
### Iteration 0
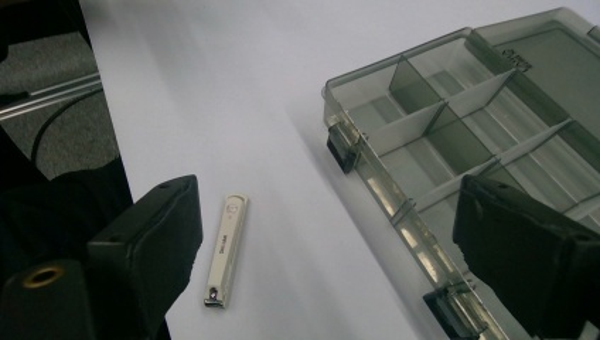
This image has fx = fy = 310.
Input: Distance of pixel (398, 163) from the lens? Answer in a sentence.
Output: It's 22.5 cm away.
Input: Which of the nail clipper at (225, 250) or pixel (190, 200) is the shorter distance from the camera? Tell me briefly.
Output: Should be pixel (190, 200).
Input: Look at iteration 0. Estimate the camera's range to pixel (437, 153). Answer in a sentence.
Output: The depth is 22.9 cm.

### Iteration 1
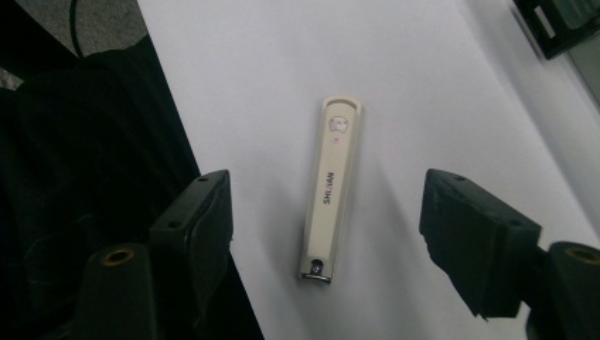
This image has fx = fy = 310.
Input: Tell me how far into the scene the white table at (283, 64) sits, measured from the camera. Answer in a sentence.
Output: The camera is 12.9 cm from the white table at (283, 64).
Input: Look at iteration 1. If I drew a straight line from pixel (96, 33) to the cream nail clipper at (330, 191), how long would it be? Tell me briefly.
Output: Around 103.1 cm.
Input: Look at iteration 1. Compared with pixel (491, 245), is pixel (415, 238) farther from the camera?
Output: yes

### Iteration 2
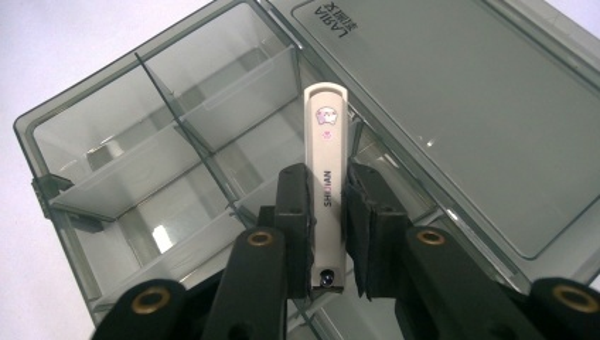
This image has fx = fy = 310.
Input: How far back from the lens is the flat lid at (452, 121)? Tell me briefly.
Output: About 16.7 cm.
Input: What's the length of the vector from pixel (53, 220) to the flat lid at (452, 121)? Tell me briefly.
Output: Best guess: 19.6 cm.

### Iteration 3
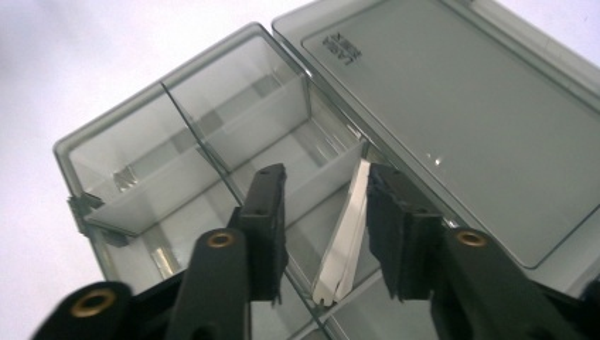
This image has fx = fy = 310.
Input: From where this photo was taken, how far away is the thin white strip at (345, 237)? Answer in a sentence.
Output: I'd say 14.4 cm.

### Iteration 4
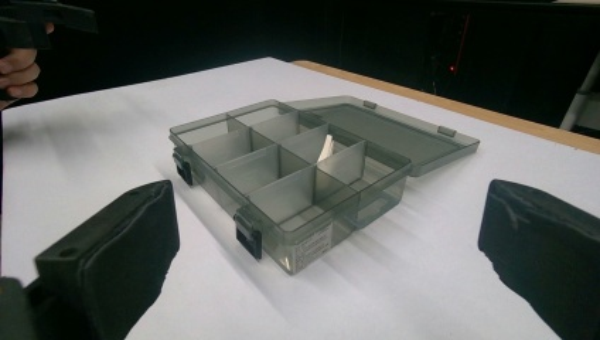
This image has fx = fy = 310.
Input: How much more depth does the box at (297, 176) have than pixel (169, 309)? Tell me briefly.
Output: About 5.2 cm further away.
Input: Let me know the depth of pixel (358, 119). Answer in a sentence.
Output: It's about 41.1 cm away.
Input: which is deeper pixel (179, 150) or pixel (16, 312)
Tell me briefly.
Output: Pixel (179, 150), I'd say.
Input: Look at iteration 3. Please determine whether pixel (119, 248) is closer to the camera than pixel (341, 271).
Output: no
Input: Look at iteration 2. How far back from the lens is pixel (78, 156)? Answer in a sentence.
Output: It's about 17.8 cm away.
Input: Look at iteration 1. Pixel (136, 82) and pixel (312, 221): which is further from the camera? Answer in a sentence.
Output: Pixel (136, 82) is farther.
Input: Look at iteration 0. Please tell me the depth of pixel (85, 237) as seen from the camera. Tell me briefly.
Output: Estimated at 23.2 cm.
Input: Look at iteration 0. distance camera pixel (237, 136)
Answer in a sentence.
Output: I'd estimate 23.5 cm.
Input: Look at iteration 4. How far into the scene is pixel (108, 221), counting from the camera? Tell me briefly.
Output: 6.5 cm.
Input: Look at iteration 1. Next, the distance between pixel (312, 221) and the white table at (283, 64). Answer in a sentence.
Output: It's about 6.7 cm.
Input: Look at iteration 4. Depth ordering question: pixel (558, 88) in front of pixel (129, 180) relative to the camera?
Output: no
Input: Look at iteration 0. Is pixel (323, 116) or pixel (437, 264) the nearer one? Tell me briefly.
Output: Pixel (437, 264), by the look of it.
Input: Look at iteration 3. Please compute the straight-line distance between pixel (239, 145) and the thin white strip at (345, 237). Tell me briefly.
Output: Estimated: 7.6 cm.
